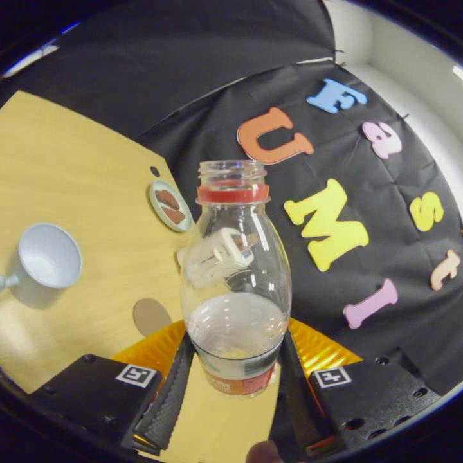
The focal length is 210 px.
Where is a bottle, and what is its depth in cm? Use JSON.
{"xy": [235, 272], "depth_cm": 8.8}
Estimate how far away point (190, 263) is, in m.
0.10
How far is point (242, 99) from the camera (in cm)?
88.2
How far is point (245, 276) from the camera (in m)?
0.09
